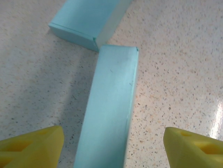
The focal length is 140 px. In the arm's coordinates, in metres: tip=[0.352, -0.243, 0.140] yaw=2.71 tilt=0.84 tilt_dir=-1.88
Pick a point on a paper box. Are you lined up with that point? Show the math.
Paper box: at (111, 105)
Spot straight below the gripper: (117, 134)
Offset right in the picture ~ -0.006 m
Offset up in the picture ~ 0.025 m
Picture right, in the arm's axes = (cos(yaw), sin(yaw)) = (cos(2.71), sin(2.71)) = (-0.908, 0.418)
Picture up, in the arm's axes = (-sin(yaw), cos(yaw)) = (-0.418, -0.908)
Move = offset right * picture right + offset up * picture up = -0.006 * (-0.908, 0.418) + 0.025 * (-0.418, -0.908) = (-0.005, -0.025) m
New position = tip + move = (0.352, -0.243) + (-0.005, -0.025) = (0.347, -0.268) m
Distance to move = sqrt((-0.005)**2 + (-0.025)**2) = 0.025 m
Lined up (within 0.02 m)? 0.025 >= 0.02, so no
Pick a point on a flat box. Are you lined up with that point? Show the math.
Flat box: at (87, 21)
Spot straight below the gripper: (117, 134)
Offset right in the picture ~ -0.058 m
Offset up in the picture ~ 0.188 m
Picture right, in the arm's axes = (cos(yaw), sin(yaw)) = (cos(2.71), sin(2.71)) = (-0.908, 0.418)
Picture up, in the arm's axes = (-sin(yaw), cos(yaw)) = (-0.418, -0.908)
Move = offset right * picture right + offset up * picture up = -0.058 * (-0.908, 0.418) + 0.188 * (-0.418, -0.908) = (-0.026, -0.195) m
New position = tip + move = (0.352, -0.243) + (-0.026, -0.195) = (0.326, -0.438) m
Distance to move = sqrt((-0.026)**2 + (-0.195)**2) = 0.197 m
Lined up (within 0.02 m)? 0.197 >= 0.02, so no
